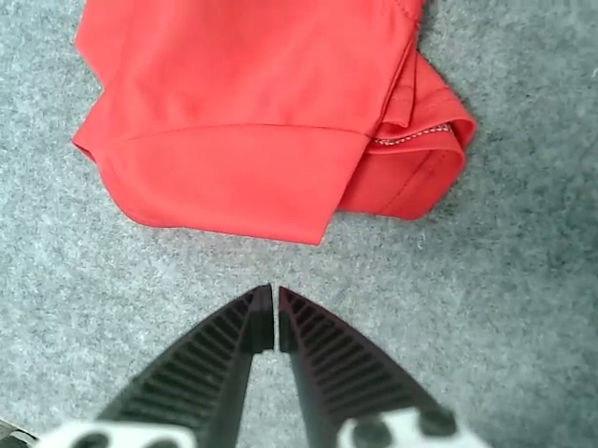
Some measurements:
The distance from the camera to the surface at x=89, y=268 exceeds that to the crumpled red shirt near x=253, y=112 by 0.04 metres.
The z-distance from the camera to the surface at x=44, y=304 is 0.25 metres.
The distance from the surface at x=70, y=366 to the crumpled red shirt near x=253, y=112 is 0.18 metres.
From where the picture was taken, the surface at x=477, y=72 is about 0.20 metres away.
